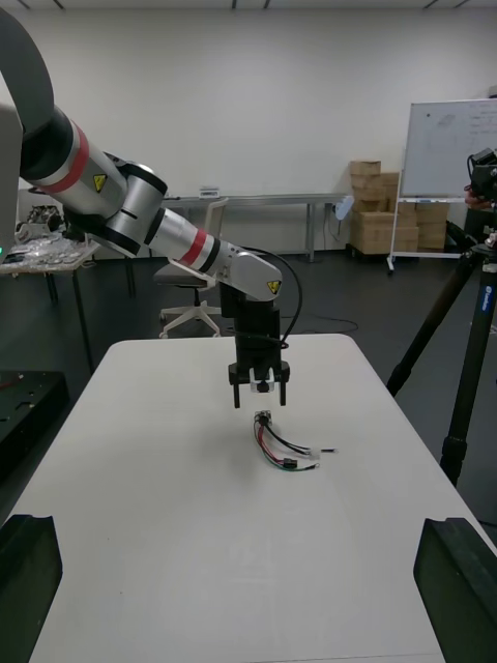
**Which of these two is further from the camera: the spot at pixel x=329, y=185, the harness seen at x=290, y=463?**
The spot at pixel x=329, y=185 is further.

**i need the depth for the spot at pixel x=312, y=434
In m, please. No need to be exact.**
Somewhere near 0.81 meters.

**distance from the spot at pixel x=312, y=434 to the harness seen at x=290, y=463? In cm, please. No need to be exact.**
Somewhere around 10 centimeters.

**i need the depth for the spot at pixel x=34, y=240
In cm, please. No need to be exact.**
303 centimeters from the camera.

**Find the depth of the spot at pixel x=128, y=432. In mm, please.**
The spot at pixel x=128, y=432 sits about 836 millimeters away.

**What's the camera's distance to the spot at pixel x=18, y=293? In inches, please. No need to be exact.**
The camera is 167 inches from the spot at pixel x=18, y=293.

